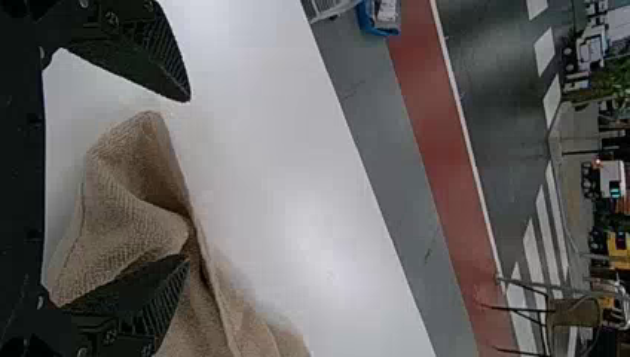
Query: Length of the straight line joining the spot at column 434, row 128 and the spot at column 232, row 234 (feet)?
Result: 7.8
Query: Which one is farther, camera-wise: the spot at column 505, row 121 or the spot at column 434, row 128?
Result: spot at column 505, row 121
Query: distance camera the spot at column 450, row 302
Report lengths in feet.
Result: 7.9
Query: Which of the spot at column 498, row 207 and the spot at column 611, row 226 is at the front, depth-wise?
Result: spot at column 498, row 207
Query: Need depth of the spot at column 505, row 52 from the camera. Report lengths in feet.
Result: 13.0
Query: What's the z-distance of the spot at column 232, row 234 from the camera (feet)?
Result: 0.9
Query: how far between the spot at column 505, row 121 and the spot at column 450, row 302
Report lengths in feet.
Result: 7.9
